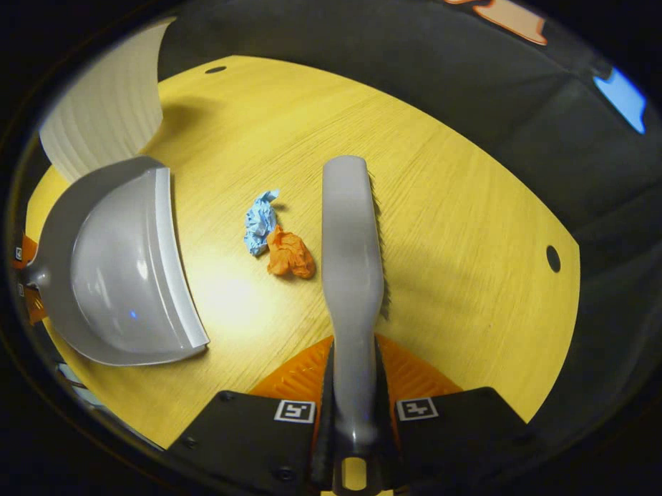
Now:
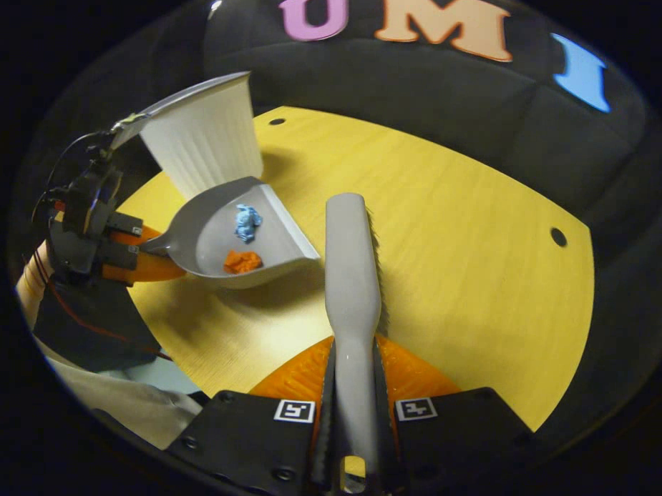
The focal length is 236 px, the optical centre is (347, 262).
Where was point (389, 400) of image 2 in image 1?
on the gripper
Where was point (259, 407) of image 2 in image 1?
on the gripper
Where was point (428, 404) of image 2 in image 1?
on the gripper
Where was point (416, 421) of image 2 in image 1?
on the gripper
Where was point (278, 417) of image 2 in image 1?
on the gripper
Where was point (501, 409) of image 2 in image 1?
on the gripper
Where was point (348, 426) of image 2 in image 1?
on the gripper
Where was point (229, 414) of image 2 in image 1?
on the gripper
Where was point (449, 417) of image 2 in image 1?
on the gripper
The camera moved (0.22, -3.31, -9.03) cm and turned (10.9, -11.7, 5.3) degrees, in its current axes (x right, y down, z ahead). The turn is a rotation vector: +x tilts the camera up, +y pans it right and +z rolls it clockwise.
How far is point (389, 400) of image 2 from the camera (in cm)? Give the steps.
Same point in image 1: it moves with the camera, so can't triangulate
Depth by eye ≈ 8.1 cm
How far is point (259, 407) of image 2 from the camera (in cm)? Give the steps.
Same point in image 1: it moves with the camera, so can't triangulate
Depth by eye ≈ 7.0 cm
